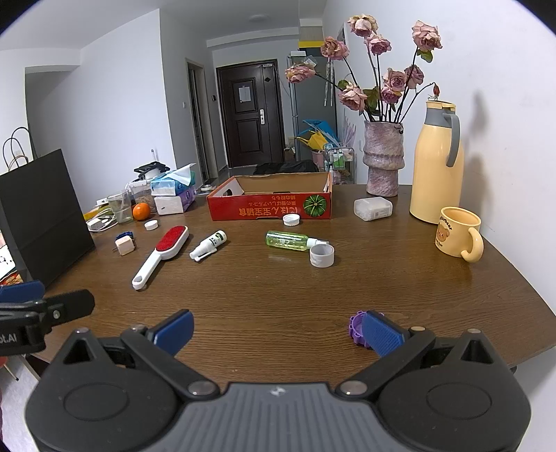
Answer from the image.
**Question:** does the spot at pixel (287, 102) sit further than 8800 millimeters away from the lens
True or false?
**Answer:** false

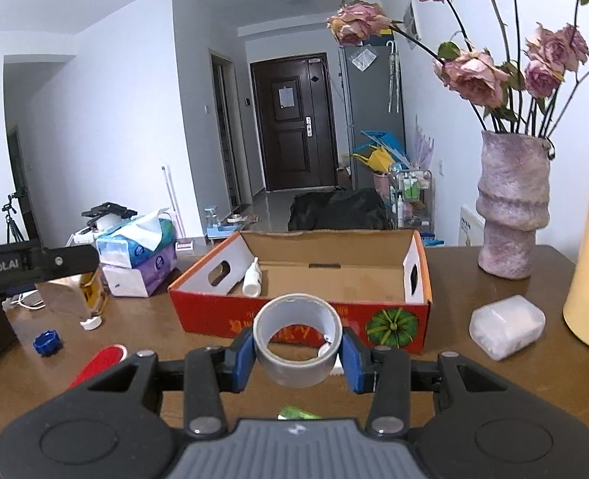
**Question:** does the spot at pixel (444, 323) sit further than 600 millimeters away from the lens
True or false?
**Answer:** false

